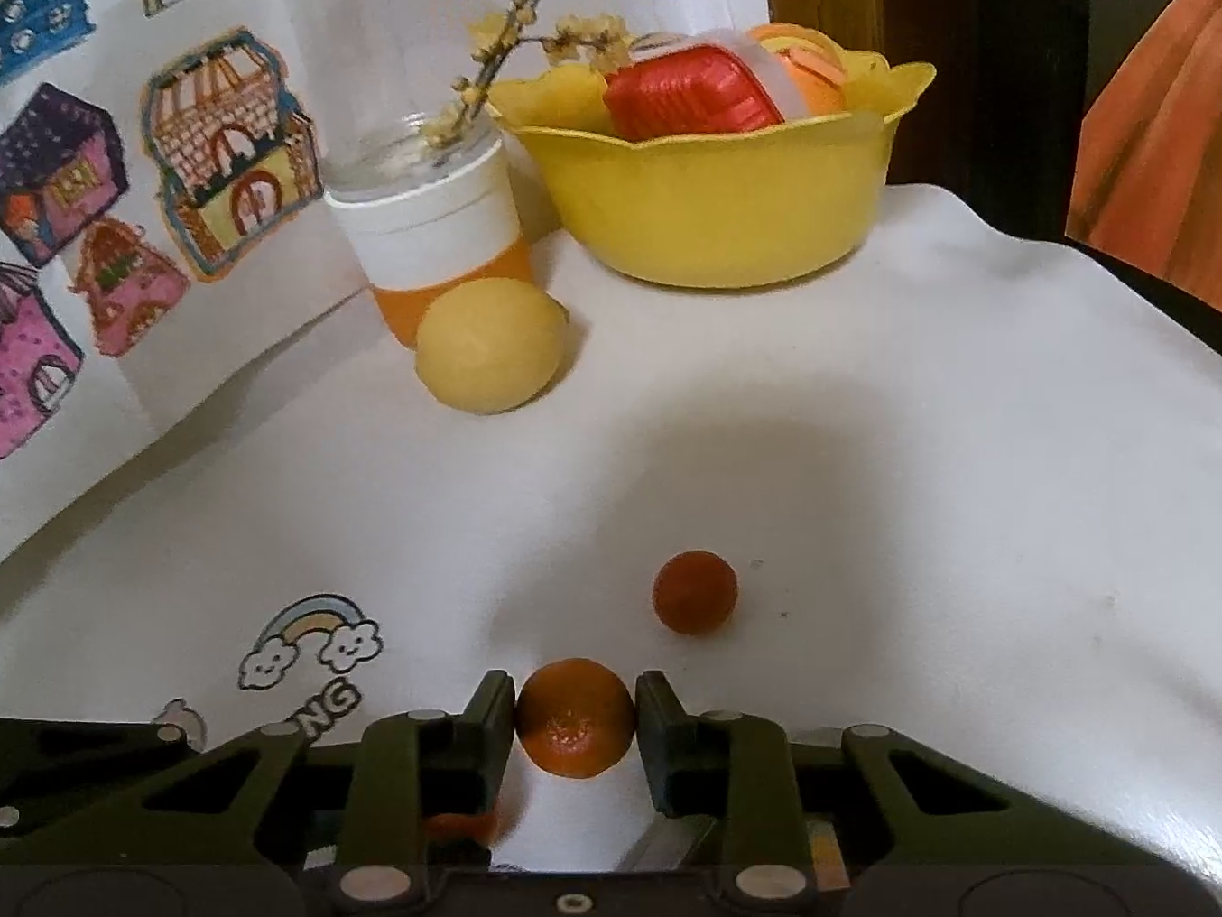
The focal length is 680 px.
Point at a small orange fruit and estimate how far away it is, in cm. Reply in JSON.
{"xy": [694, 595], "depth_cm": 19.3}
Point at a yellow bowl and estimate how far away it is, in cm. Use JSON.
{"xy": [759, 208], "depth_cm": 24.6}
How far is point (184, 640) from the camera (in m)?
0.238
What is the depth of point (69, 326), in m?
0.217
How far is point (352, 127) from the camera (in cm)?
27.4
